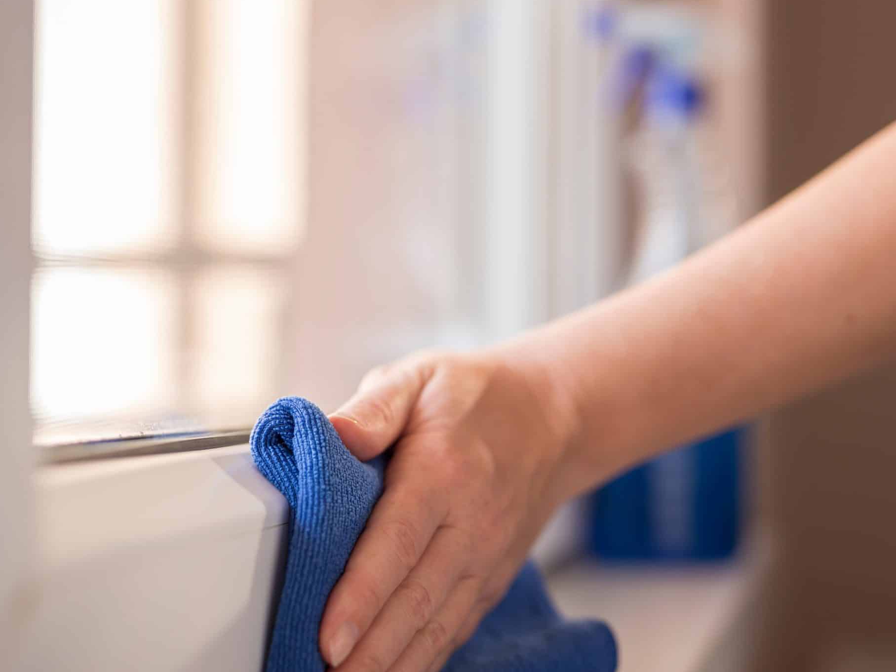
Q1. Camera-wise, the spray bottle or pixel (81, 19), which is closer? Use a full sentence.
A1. Of the spray bottle and pixel (81, 19), nearest the camera position is pixel (81, 19).

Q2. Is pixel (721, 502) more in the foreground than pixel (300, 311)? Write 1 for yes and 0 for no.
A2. 0

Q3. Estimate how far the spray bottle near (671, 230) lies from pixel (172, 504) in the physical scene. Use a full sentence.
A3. The direct distance between pixel (172, 504) and the spray bottle near (671, 230) works out to 45.0 centimetres.

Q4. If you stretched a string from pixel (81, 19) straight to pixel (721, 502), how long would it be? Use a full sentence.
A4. The direct distance between pixel (81, 19) and pixel (721, 502) works out to 46.8 centimetres.

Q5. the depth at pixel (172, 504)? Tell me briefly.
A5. By my estimate, pixel (172, 504) is 39.9 centimetres from the camera.

